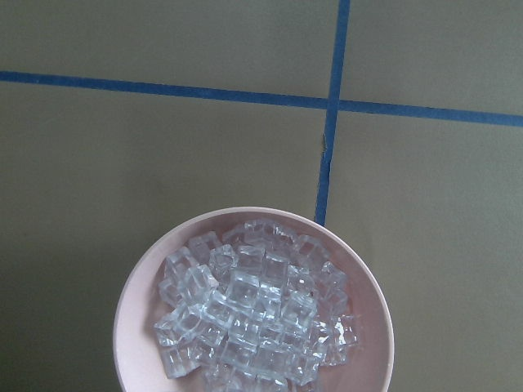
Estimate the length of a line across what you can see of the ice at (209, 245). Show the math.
Actual size ≈ 2.4 cm
Opposite edges: (193, 254), (219, 240)
Apparent size = √((219 - 193)² + (254 - 240)²) = 30 px
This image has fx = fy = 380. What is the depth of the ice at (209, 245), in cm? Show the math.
Distance = focal length · actual size / apparent size = 380 · 2.4 / 30 = 30.4 cm
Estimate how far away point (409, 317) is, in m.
0.36
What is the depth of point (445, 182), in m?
0.35
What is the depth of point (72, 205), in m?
0.38
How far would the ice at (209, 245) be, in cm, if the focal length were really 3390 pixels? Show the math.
Distance = focal length · actual size / apparent size = 3390 · 2.4 / 30 = 271.2 cm
